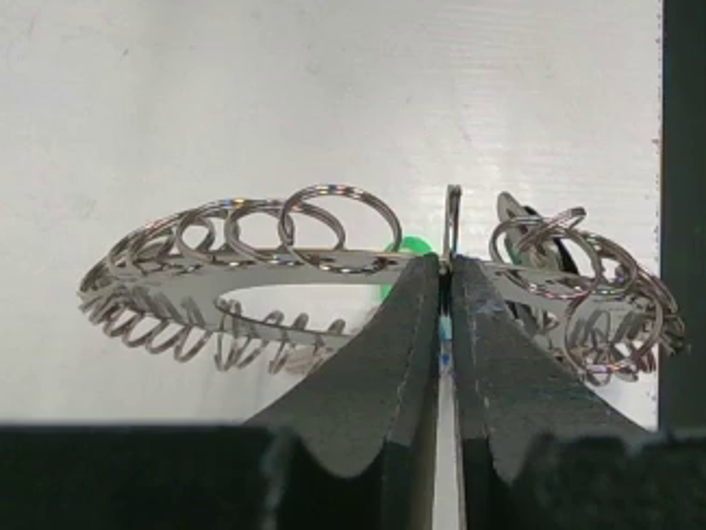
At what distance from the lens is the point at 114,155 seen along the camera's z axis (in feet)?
1.166

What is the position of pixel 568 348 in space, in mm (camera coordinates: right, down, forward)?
(49, 19, 192)

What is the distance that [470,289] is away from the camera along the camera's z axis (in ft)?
0.415

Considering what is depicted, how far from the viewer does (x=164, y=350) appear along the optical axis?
33.7 cm

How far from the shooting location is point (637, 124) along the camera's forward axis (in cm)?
33.5

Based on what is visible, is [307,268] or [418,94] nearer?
[307,268]

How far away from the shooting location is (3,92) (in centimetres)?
36.6

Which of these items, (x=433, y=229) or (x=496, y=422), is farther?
(x=433, y=229)

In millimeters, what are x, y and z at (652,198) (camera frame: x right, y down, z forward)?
(120, -26, 329)

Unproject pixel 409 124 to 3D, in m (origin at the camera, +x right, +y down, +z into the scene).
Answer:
(0.023, -0.057, 0.344)

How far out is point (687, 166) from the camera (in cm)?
33.2

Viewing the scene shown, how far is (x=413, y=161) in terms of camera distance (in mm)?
341

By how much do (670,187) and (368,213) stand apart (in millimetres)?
122

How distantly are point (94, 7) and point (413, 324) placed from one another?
30.7cm

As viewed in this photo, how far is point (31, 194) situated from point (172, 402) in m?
0.103

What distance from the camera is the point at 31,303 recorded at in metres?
0.347

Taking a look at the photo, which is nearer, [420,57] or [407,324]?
[407,324]

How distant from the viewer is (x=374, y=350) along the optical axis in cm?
10.3

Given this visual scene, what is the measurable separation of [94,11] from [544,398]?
13.16 inches

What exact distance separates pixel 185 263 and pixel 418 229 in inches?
6.34

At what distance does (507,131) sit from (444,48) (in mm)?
45

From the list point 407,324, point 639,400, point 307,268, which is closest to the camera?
point 407,324

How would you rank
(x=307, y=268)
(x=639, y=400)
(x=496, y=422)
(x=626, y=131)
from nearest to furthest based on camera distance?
1. (x=496, y=422)
2. (x=307, y=268)
3. (x=639, y=400)
4. (x=626, y=131)
